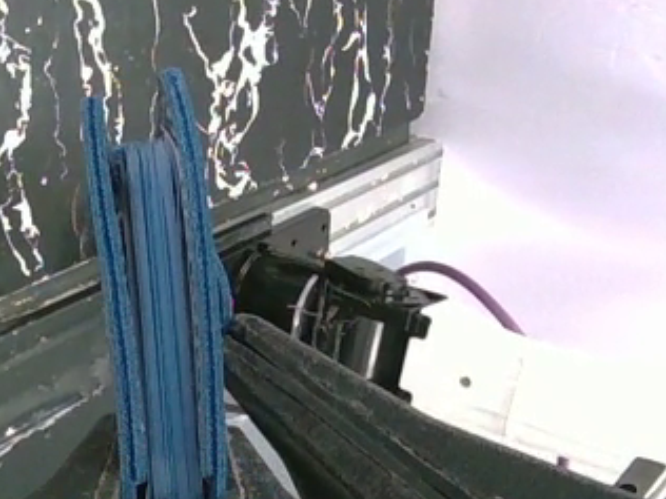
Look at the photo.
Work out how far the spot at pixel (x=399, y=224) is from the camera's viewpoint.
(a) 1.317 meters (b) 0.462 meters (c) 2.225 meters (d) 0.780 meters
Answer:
(d)
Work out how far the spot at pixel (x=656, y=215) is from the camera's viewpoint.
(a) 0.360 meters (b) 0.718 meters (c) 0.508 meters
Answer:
(b)
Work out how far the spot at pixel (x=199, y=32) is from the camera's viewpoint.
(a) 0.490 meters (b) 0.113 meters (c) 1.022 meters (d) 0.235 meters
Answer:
(a)
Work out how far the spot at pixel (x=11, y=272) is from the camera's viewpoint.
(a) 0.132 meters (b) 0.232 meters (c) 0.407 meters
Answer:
(c)
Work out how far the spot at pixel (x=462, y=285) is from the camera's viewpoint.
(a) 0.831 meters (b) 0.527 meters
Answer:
(a)
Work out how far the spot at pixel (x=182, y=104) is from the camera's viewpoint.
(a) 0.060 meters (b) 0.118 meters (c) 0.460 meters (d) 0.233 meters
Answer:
(b)
